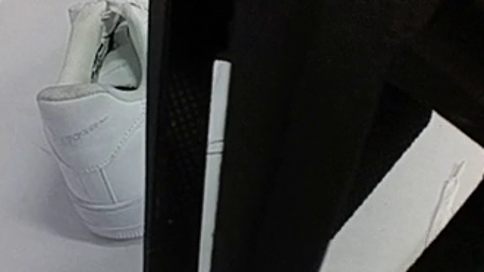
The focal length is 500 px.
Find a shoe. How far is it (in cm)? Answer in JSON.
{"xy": [93, 111], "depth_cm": 25.3}
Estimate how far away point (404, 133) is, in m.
0.105
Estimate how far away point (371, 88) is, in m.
0.043
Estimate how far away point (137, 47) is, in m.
0.313
